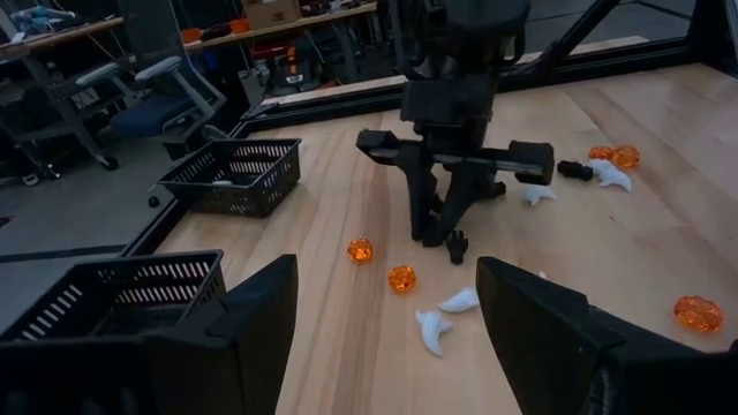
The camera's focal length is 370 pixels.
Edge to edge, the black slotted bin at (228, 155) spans 17.0 cm.
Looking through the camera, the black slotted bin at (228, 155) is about 53.0 cm away.
